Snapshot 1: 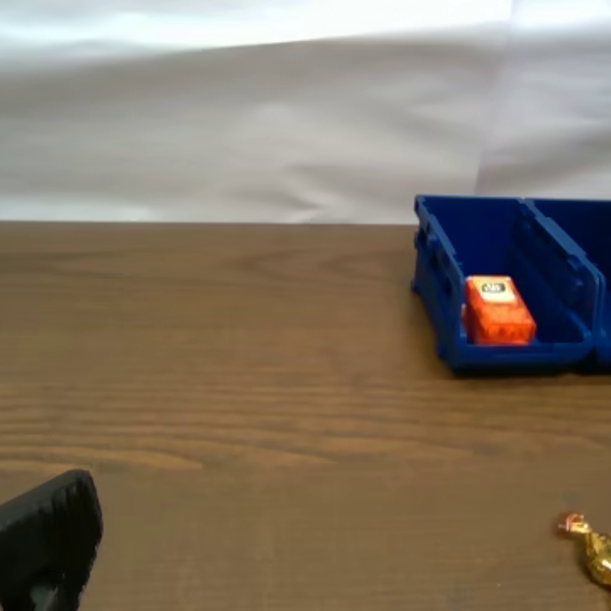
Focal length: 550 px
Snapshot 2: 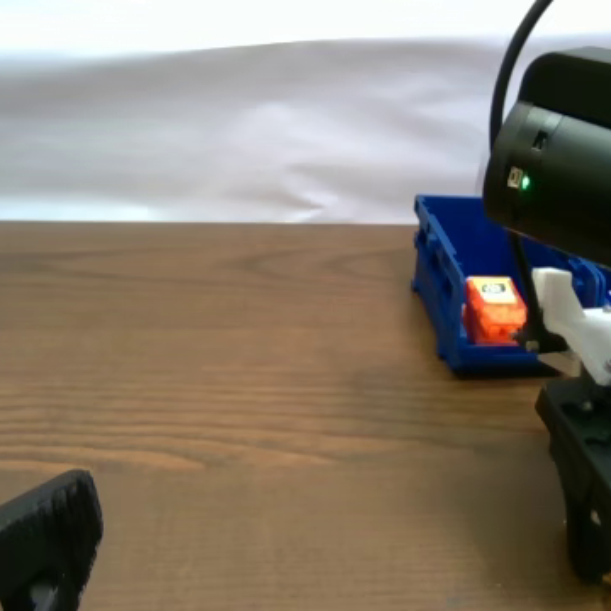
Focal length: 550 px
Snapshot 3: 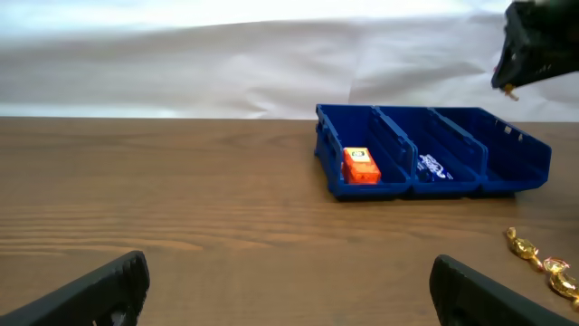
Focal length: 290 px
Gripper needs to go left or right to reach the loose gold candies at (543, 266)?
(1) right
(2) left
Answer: (1)
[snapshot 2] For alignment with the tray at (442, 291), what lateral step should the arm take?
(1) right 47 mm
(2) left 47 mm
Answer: (1)
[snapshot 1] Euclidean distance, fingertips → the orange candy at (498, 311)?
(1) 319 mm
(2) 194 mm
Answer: (1)
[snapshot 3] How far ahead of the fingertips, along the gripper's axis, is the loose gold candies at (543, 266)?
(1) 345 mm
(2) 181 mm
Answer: (2)
